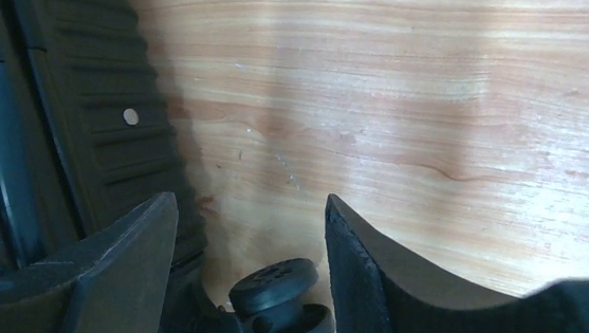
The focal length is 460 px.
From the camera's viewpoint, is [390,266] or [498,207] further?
[498,207]

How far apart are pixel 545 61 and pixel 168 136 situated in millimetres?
210

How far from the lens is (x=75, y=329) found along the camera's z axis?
0.071 meters

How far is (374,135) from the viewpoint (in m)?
0.254

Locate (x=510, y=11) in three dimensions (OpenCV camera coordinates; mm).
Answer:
(102, -74, 219)

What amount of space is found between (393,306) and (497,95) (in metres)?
0.191

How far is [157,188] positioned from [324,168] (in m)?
0.098

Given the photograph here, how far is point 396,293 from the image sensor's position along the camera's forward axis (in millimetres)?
70

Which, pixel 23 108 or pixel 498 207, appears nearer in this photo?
pixel 23 108

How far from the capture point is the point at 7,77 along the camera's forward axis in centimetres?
18.5

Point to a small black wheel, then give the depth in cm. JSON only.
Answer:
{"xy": [280, 310], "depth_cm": 26.1}

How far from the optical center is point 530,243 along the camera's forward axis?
9.21 inches

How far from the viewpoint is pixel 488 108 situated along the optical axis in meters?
0.230

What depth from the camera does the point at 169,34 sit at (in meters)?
0.295

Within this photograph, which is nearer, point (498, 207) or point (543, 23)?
point (543, 23)

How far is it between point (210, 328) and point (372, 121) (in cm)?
14.9

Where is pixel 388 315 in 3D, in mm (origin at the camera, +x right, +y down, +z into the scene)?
(13, 21, 68)

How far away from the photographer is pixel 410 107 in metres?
0.244
